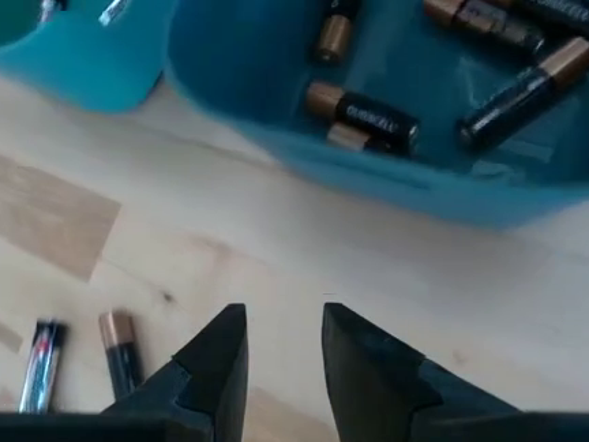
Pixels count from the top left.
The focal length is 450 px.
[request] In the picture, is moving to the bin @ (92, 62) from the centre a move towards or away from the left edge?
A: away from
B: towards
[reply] B
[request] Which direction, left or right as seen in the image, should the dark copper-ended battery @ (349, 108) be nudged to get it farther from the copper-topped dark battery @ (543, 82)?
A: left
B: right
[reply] A
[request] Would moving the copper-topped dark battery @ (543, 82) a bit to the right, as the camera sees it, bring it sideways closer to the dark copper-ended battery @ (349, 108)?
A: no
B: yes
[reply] A
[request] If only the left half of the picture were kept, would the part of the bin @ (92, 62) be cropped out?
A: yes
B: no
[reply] B
